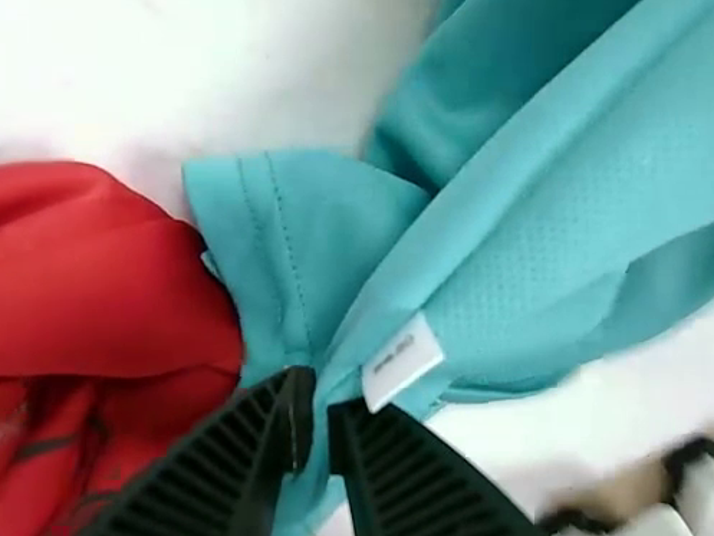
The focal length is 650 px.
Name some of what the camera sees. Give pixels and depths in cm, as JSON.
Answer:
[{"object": "red shirt", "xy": [22, 312], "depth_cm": 13.1}, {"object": "teal shirt", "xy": [566, 196], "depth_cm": 11.3}]

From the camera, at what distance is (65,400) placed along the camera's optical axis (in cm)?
16.1

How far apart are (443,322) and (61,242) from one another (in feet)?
0.274

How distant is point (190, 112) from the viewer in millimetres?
170

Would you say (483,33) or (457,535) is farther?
(483,33)

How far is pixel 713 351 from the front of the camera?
0.704ft

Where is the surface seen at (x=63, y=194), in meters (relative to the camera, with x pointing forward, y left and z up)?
(0.147, 0.066, 0.016)

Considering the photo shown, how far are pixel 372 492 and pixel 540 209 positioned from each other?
56mm

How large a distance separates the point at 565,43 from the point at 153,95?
0.101 meters

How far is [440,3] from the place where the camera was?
163 mm

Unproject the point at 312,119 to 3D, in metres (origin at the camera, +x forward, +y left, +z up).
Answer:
(0.173, 0.012, 0.039)

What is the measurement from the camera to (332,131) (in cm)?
17.5

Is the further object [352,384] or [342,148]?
[342,148]

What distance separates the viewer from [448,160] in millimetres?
162

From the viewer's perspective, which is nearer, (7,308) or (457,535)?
(457,535)

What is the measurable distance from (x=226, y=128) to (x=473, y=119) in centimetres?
6.4

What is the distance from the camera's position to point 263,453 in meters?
0.104

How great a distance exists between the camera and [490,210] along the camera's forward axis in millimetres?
115
